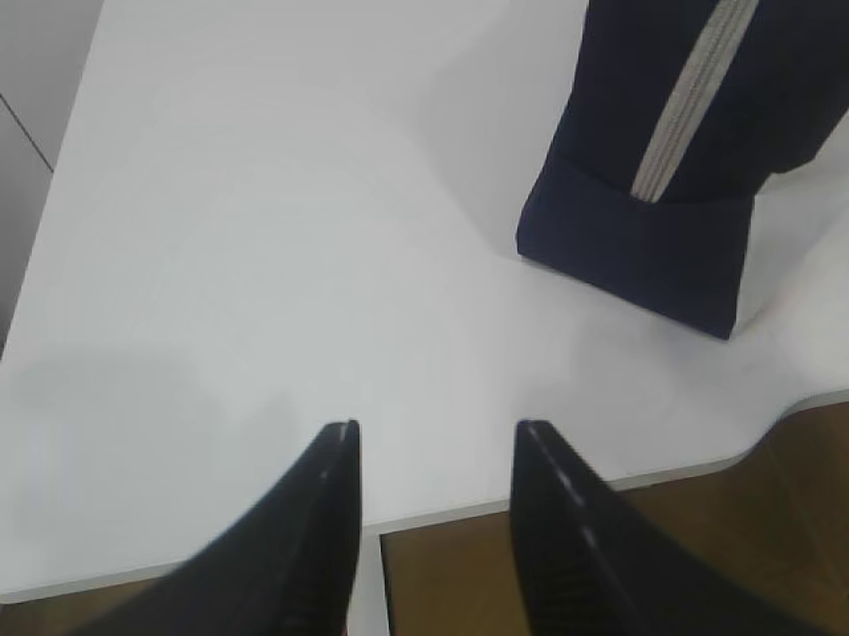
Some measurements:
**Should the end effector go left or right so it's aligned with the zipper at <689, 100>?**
My answer: right.

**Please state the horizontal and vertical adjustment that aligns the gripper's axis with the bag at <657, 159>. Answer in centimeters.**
Move the gripper 10.8 cm to the right and 2.1 cm up.

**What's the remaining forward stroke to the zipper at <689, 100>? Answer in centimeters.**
Something like 20.0 cm.

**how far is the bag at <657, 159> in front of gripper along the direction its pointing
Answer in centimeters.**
21.8 cm or so.

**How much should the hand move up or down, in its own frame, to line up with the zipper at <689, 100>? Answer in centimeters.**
You'd move 5.0 cm up.

